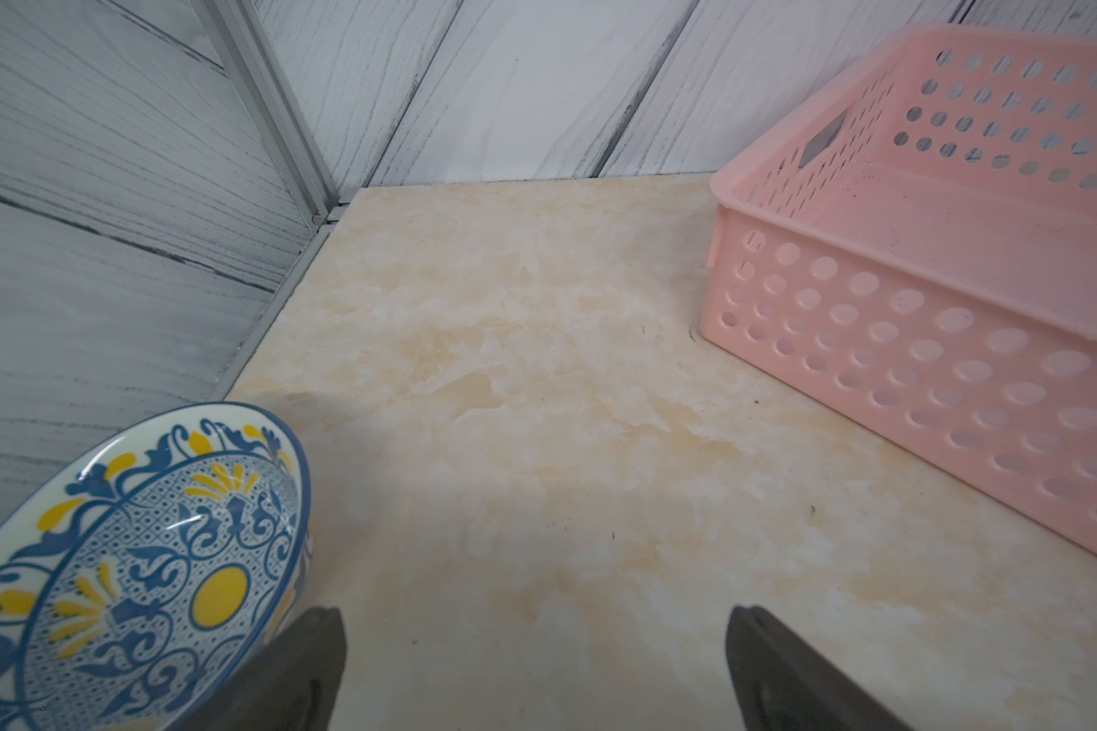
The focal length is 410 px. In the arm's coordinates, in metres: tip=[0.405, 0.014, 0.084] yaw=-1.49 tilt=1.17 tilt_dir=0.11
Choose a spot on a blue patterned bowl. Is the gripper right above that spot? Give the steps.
Blue patterned bowl: pixel (133, 584)
Going straight down, the gripper lands at: (537, 666)
Gap right in the picture ≈ -0.165 m
Gap up in the picture ≈ 0.027 m
Picture right, in the arm's axes = (cos(yaw), sin(yaw)) = (cos(-1.49), sin(-1.49)) = (0.081, -0.997)
Picture up, in the arm's axes = (-sin(yaw), cos(yaw)) = (0.997, 0.081)
Move = gap right × picture right + gap up × picture up = -0.165 × (0.081, -0.997) + 0.027 × (0.997, 0.081) = (0.014, 0.167) m
New position = tip + move = (0.405, 0.014) + (0.014, 0.167) = (0.419, 0.181) m
Distance to move = √(0.014² + 0.167²) = 0.168 m
Lined up (within 0.02 m)? 0.168 ≥ 0.02, so no
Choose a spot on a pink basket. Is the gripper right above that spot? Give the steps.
Pink basket: pixel (914, 320)
Going straight down, the gripper lands at: (537, 666)
Gap right in the picture ≈ 0.148 m
Gap up in the picture ≈ 0.093 m
Picture right, in the arm's axes = (cos(yaw), sin(yaw)) = (cos(-1.49), sin(-1.49)) = (0.081, -0.997)
Picture up, in the arm's axes = (-sin(yaw), cos(yaw)) = (0.997, 0.081)
Move = gap right × picture right + gap up × picture up = 0.148 × (0.081, -0.997) + 0.093 × (0.997, 0.081) = (0.105, -0.140) m
New position = tip + move = (0.405, 0.014) + (0.105, -0.140) = (0.510, -0.126) m
Distance to move = √(0.105² + (-0.140)²) = 0.175 m
Lined up (within 0.02 m)? 0.175 ≥ 0.02, so no
